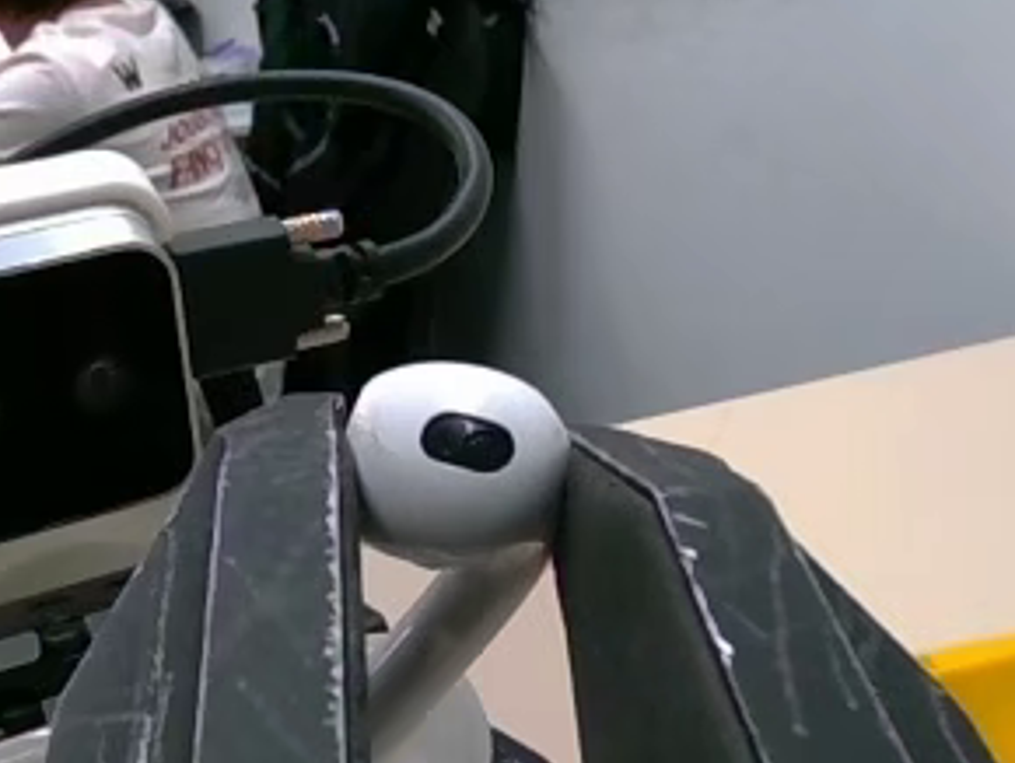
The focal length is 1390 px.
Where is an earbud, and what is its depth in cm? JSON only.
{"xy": [460, 446], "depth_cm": 9.7}
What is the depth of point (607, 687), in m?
0.082
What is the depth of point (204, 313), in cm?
19.9
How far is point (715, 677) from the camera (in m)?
0.067
